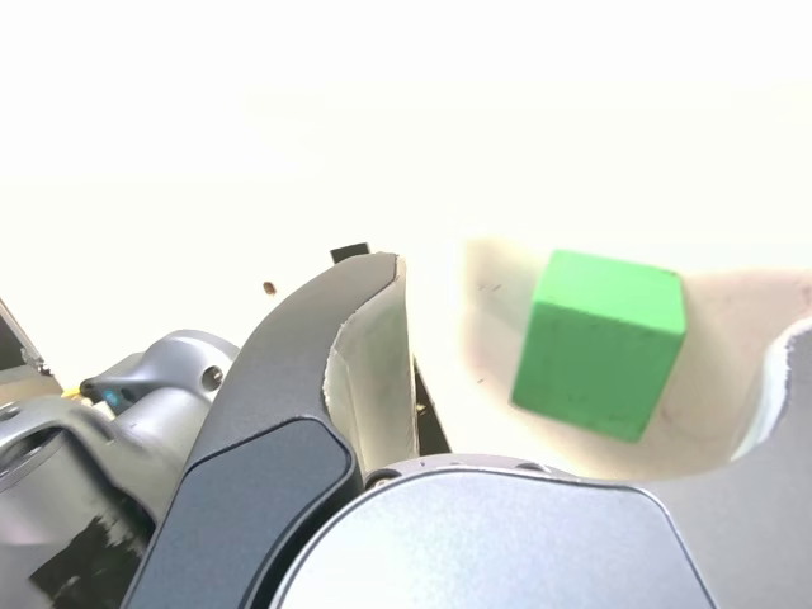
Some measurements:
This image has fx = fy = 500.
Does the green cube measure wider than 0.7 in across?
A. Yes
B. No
A
